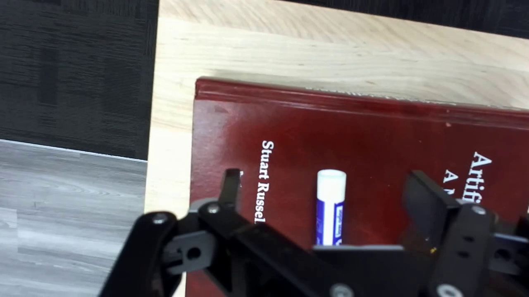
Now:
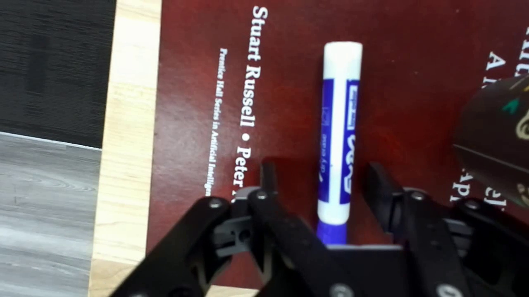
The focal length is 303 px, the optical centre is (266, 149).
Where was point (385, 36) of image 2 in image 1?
[364, 161]
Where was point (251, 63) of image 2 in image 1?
[261, 181]
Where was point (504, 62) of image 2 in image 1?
[457, 176]
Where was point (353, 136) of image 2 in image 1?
[339, 240]
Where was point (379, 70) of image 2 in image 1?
[360, 185]
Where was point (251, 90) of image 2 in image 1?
[262, 200]
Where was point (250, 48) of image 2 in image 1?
[261, 170]
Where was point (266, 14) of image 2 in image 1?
[272, 146]
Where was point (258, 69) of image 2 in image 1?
[267, 185]
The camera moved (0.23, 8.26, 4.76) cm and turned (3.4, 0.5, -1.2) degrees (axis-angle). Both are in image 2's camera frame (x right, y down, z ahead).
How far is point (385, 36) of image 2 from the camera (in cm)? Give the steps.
Same point in image 1: (364, 161)
Lens distortion: small
Without the rotation = (364, 161) rotated by (-3.4, -0.5, 1.2) degrees = (361, 181)
Shift in y = 181 - 36 = 145 px
Pixels from centre = 181 - 149 = 32 px
Depth = (focal length × move down - pixels from centre × move ahead) / shift = (303 × 8.26 - 32 × 4.76) / 145 = (2502.78 - 152.32) / 145 = 2350.46 / 145 = 16.2 cm
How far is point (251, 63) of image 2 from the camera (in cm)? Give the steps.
Same point in image 1: (261, 181)
Lens distortion: small
Without the rotation = (261, 181) rotated by (-3.4, -0.5, 1.2) degrees = (257, 199)
Shift in y = 199 - 63 = 136 px
Pixels from centre = 199 - 149 = 50 px
Depth = (focal length × move down - pixels from centre × move ahead) / shift = (303 × 8.26 - 50 × 4.76) / 136 = (2502.78 - 238) / 136 = 2264.78 / 136 = 16.7 cm
